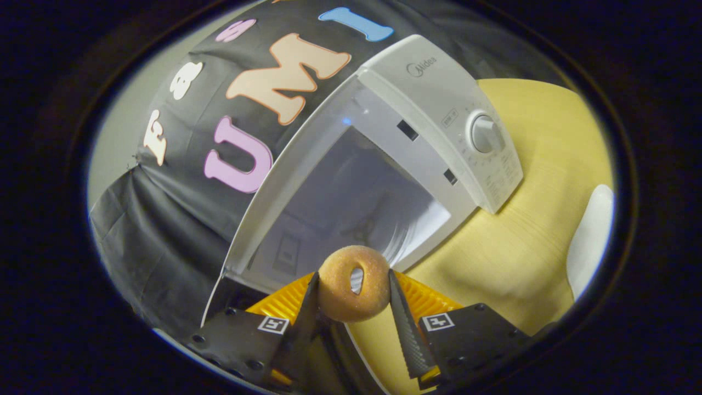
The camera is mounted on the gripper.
Input: Judge whether pixel (333, 260) lies more than 7 cm away from the camera. (yes/no)
Output: yes
Input: How much deeper does pixel (218, 145) sit in the image than pixel (437, 171) in cm? Use a full sentence.
Output: The depth of pixel (218, 145) minus the depth of pixel (437, 171) comes out to 31.7 cm.
Input: If you stretched a string from pixel (216, 174) straight to pixel (333, 301), how long would it be in cm? Use a full sentence.
Output: The distance separating pixel (216, 174) and pixel (333, 301) is roughly 72.7 cm.
Input: how far between pixel (435, 202) and pixel (470, 91)
Answer in cm. Use a full sentence.
Output: Going straight from pixel (435, 202) to pixel (470, 91) covers 18.0 cm.
